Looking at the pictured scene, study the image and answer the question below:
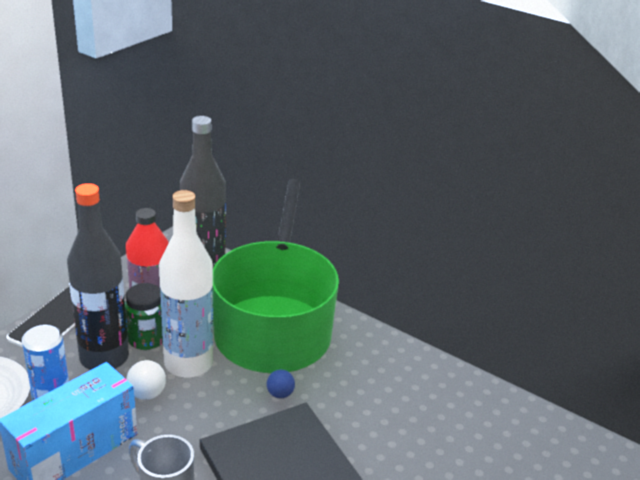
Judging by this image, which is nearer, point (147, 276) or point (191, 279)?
point (191, 279)

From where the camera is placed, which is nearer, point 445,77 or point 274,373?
point 274,373

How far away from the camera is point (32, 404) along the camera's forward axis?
1.096 m

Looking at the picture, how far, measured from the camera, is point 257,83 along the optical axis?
13.650 ft

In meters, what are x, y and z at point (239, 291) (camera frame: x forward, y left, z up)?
(1.435, 0.137, -0.088)

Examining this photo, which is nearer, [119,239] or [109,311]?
[109,311]

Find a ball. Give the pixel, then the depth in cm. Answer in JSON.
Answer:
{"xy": [280, 384], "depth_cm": 124.2}

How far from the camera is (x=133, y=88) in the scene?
13.185ft

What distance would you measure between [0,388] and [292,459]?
45.1 centimetres

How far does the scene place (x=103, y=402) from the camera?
1.108 metres

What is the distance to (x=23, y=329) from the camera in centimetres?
134.8

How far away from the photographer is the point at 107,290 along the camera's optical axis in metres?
1.214

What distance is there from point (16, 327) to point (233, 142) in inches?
92.34

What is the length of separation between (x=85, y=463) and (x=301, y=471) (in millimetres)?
291

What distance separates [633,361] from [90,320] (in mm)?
1899

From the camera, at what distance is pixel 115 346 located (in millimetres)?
1276

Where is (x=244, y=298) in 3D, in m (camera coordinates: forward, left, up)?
(1.450, 0.130, -0.101)

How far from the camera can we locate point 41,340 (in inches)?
44.97

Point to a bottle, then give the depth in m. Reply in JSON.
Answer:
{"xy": [186, 295], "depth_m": 1.205}
